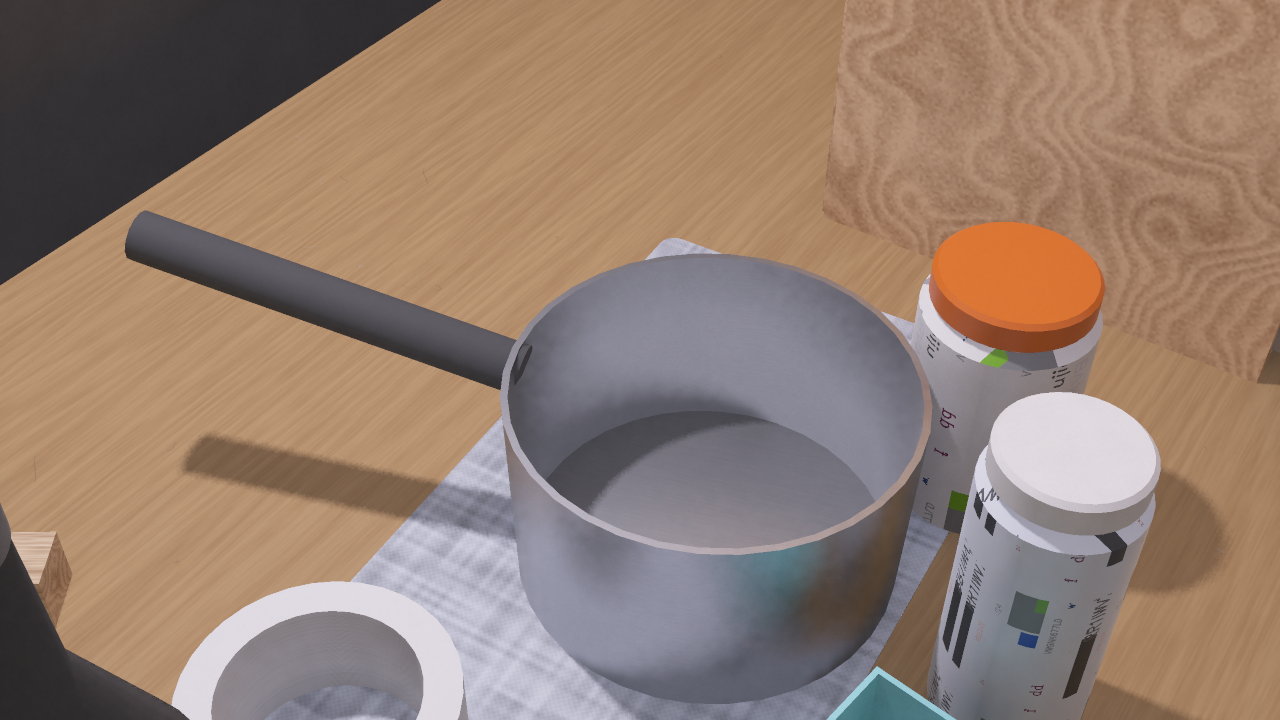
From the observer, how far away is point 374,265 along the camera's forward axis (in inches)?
31.89

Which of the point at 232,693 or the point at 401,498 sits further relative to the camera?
the point at 401,498

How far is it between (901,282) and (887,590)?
0.225 meters

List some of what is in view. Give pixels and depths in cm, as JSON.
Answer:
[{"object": "pot", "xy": [666, 452], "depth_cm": 70.5}]

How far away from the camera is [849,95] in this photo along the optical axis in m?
0.786

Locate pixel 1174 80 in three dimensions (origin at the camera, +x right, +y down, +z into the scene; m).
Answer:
(0.238, -0.124, 0.681)

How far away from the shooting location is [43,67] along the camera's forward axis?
0.879 metres

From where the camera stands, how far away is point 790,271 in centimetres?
66.0

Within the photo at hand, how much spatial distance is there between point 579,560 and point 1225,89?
0.353m

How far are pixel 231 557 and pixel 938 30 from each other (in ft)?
1.339

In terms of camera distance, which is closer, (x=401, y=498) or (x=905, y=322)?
(x=401, y=498)

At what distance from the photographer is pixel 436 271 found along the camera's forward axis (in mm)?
807

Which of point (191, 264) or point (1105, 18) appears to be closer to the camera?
point (191, 264)

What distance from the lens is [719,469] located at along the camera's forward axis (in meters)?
0.697

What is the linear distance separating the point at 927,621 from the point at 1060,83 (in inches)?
10.25

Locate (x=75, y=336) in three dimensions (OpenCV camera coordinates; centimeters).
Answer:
(-28.3, -1.2, 76.7)

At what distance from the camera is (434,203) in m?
0.850

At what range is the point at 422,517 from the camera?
0.680 m
